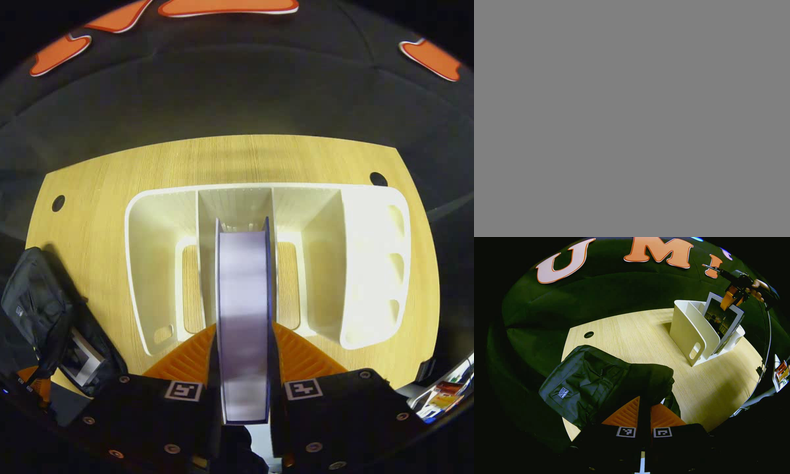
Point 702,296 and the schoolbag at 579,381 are 97 cm apart.
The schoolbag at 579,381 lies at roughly 29 cm from the camera.
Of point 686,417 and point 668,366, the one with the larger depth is point 668,366.
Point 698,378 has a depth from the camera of 34 cm.
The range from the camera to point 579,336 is 54 cm.
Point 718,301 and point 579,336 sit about 68 cm from each other.
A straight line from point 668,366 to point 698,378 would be 14 cm long.
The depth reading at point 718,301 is 23 cm.
